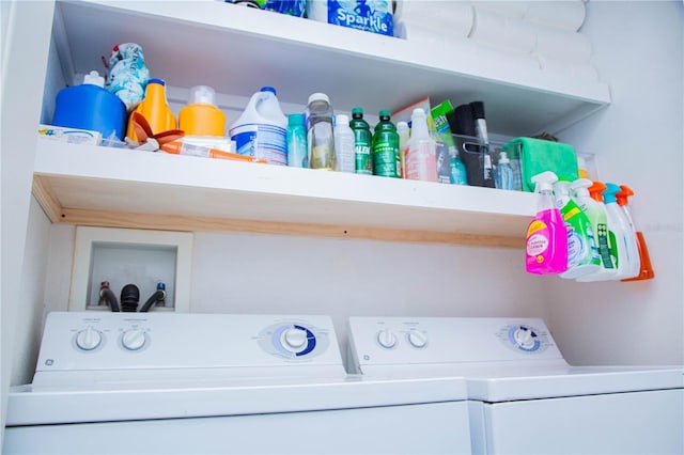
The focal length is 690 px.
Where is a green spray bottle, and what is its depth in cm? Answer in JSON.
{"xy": [596, 226], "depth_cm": 176.1}
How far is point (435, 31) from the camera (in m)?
1.914
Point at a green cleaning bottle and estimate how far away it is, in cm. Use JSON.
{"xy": [576, 235], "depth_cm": 171.5}
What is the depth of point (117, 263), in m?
1.785
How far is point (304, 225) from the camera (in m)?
1.956
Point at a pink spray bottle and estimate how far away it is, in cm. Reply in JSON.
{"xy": [546, 231], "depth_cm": 171.6}
